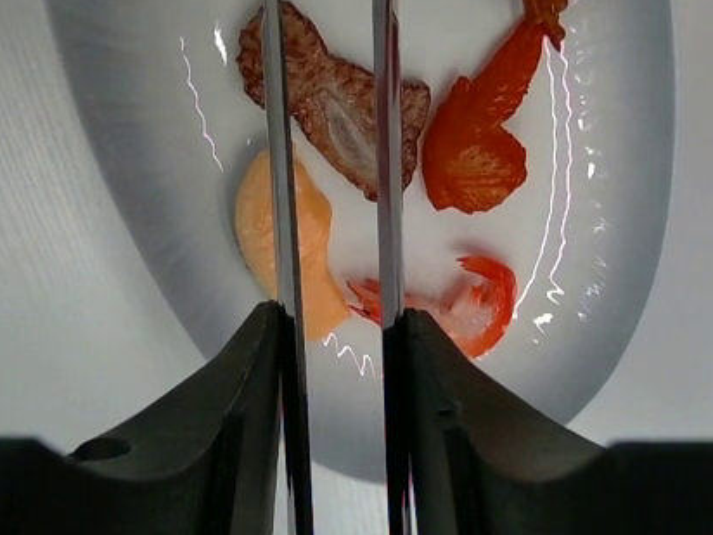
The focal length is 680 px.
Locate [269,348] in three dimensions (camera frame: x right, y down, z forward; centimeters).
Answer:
(-1.5, 1.4, 11.7)

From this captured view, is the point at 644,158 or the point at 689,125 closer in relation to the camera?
the point at 644,158

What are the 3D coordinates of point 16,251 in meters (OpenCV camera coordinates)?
(-0.120, -0.006, 0.237)

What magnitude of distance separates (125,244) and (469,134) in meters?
0.132

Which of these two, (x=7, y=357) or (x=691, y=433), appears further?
(x=691, y=433)

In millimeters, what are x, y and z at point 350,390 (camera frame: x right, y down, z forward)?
(-2, 50, 279)

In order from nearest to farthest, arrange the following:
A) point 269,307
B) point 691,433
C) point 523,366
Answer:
point 269,307 < point 523,366 < point 691,433

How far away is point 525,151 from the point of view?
0.248 meters

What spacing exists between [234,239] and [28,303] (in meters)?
0.080

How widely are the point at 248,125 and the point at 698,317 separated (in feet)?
0.792

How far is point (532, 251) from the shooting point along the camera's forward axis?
28.3cm

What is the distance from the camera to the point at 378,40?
22.9 cm

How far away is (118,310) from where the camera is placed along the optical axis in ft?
0.840

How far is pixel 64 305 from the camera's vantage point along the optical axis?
0.820 ft

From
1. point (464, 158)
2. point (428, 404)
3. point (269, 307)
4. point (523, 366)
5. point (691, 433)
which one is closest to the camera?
point (428, 404)

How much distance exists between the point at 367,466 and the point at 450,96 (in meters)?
0.150

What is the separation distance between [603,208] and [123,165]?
183mm

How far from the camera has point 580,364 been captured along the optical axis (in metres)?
0.290

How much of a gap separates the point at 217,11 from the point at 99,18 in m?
0.037

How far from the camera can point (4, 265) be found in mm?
238

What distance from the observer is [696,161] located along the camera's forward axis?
0.961 feet

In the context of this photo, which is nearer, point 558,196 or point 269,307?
point 269,307

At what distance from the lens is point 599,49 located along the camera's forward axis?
0.800ft
